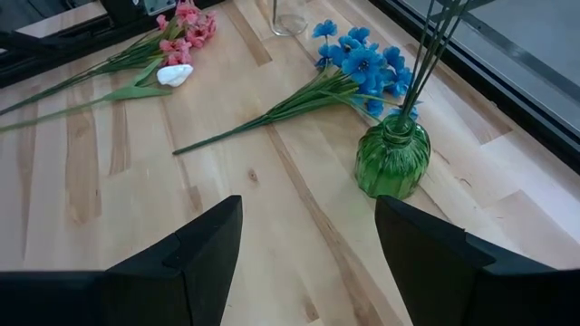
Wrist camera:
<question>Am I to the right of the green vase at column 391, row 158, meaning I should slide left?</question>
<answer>no</answer>
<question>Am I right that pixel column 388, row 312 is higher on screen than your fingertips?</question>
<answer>no</answer>
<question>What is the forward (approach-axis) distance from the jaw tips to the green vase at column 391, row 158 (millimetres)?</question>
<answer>137</answer>
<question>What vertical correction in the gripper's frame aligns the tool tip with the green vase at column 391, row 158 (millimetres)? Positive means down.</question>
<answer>30</answer>
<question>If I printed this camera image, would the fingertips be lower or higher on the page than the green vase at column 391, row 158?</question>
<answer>lower</answer>
